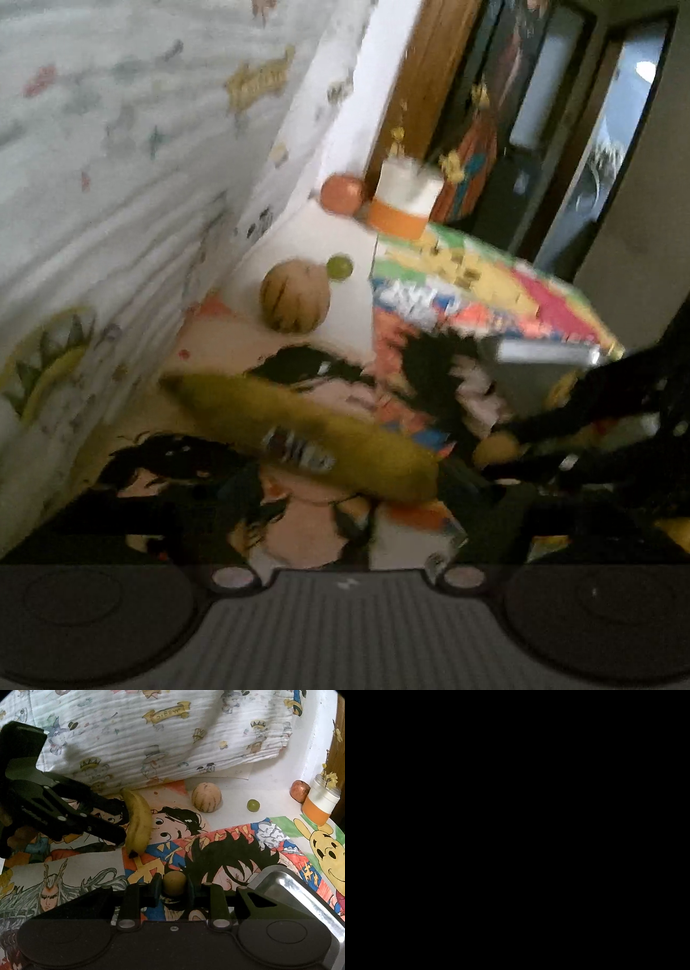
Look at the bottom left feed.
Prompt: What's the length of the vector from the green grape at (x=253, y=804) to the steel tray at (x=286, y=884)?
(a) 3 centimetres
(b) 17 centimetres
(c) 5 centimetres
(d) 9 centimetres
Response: b

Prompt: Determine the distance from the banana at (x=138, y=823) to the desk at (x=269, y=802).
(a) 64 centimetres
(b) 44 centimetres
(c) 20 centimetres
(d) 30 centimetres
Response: d

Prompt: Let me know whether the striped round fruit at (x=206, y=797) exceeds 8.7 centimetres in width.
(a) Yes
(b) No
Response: b

